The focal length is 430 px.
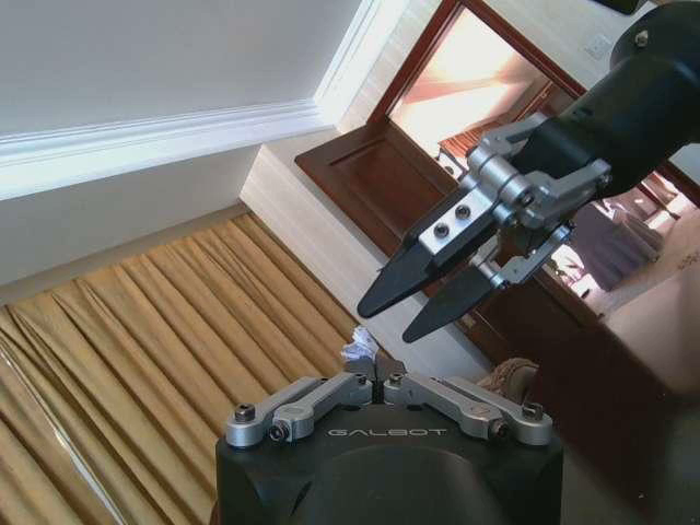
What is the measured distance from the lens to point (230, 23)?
190.9 centimetres

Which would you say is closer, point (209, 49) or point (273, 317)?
point (209, 49)

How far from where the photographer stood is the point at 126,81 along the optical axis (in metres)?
1.751

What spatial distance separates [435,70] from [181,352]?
7.265ft

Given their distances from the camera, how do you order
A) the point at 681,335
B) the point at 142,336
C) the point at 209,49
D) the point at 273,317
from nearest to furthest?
the point at 681,335 → the point at 209,49 → the point at 142,336 → the point at 273,317

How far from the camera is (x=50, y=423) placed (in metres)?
1.810

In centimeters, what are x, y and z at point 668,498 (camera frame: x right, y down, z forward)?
(25.8, 18.6, 34.6)

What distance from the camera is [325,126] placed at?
112.06 inches

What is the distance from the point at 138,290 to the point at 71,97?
1109 millimetres

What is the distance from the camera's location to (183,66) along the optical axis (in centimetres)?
190.2

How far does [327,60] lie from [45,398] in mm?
2371

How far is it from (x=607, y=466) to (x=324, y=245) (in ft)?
6.772

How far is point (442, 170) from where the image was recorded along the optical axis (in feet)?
8.573

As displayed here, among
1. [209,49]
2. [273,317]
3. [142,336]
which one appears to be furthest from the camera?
[273,317]

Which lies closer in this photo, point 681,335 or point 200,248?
point 681,335

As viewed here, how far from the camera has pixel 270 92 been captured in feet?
8.321

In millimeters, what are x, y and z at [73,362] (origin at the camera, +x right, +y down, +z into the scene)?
(-1307, 446, 2020)

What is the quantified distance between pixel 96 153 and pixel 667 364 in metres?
1.986

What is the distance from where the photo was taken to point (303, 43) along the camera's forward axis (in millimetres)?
2394

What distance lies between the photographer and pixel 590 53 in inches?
71.38

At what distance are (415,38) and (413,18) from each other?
0.347 ft

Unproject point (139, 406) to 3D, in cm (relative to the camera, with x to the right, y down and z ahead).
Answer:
(-101.5, 66.5, 205.9)

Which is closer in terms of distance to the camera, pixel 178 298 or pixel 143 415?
pixel 143 415
